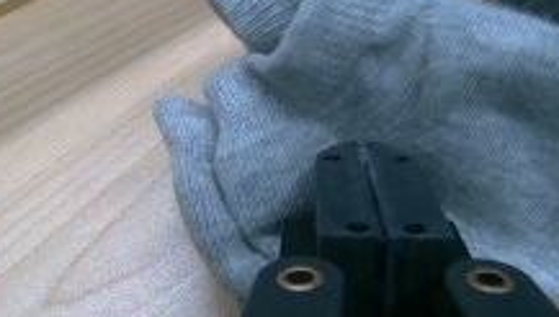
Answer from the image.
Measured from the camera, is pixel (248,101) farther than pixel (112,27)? no
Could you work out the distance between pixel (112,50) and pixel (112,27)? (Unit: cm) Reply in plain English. The vector from pixel (112,50) to pixel (112,27) has a length of 0.9 centimeters.
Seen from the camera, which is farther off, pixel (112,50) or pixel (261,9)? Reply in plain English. In terms of distance to the camera, between pixel (112,50) and pixel (261,9) the larger belongs to pixel (112,50).
